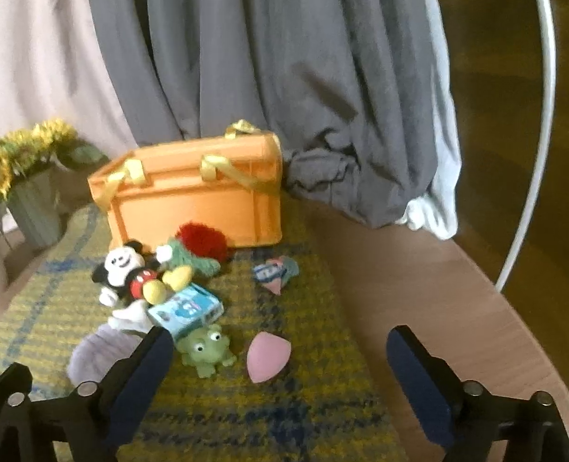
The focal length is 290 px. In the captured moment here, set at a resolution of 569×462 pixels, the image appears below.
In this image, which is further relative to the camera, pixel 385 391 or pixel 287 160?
pixel 287 160

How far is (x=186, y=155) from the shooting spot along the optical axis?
1.700 ft

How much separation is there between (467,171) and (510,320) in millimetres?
251

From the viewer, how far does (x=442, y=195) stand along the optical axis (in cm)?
45.7

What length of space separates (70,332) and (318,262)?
0.353m

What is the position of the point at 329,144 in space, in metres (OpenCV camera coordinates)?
(0.095, -0.184, 0.589)

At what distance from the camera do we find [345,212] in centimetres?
54.9

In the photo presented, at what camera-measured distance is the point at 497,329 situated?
0.276 m

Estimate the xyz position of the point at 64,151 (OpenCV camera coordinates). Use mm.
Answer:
(-481, -183, 477)

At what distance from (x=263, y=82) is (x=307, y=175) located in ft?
0.730

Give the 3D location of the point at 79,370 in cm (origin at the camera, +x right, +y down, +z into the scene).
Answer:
(-18.2, 12.1, 18.4)

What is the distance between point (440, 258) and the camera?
418 millimetres

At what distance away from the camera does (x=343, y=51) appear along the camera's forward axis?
16.24 inches

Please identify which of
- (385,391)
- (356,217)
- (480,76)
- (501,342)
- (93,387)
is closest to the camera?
(93,387)

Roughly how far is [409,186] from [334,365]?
1.087ft

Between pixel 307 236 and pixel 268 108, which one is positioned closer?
pixel 307 236

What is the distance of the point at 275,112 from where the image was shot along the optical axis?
1.919 ft

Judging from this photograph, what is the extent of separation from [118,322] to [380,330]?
28.2cm

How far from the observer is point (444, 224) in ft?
1.537

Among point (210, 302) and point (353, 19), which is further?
point (353, 19)

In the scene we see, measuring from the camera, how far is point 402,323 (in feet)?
0.988

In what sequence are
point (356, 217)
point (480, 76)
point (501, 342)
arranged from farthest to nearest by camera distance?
1. point (356, 217)
2. point (480, 76)
3. point (501, 342)
